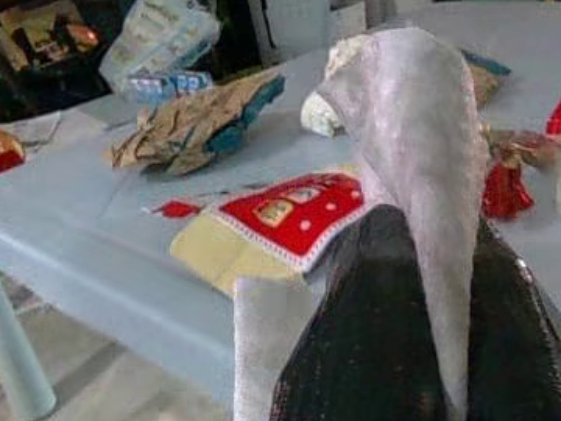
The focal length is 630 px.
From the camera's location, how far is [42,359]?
154.2 cm

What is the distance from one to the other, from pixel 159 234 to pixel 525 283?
0.360m

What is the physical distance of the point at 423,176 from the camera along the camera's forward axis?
0.076m

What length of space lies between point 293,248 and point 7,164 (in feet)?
3.610

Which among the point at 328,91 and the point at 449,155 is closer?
the point at 449,155

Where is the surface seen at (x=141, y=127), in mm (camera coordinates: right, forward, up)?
(-110, 518, 67)

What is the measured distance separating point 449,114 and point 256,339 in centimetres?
4.6

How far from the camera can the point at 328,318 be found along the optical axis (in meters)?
0.066

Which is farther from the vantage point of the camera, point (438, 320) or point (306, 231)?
point (306, 231)

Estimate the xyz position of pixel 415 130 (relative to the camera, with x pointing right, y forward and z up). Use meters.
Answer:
(0.018, 0.083, 0.011)

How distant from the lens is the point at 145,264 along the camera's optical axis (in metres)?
0.381

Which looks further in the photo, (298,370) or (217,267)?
(217,267)

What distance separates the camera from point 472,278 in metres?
0.068

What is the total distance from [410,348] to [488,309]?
0.010 meters

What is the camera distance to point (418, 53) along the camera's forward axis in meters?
0.094

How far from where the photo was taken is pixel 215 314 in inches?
12.81

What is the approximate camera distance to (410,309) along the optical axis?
6.3 cm
